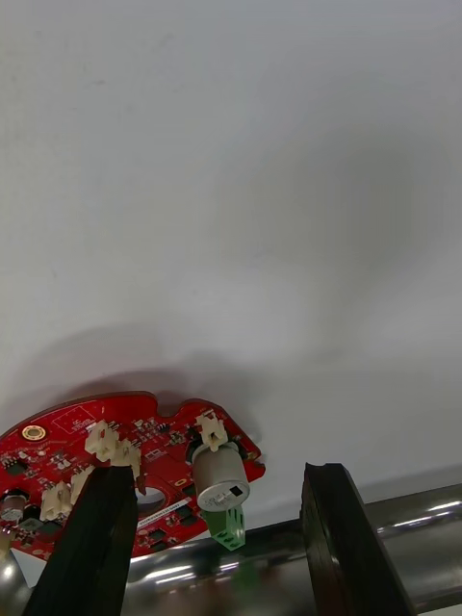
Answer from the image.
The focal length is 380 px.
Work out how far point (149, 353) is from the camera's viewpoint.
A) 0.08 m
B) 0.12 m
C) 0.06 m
B
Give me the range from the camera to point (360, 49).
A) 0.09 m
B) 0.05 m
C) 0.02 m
A
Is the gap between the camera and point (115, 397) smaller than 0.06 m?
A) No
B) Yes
A
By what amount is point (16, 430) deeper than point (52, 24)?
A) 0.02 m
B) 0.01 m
A
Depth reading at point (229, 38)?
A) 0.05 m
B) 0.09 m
B
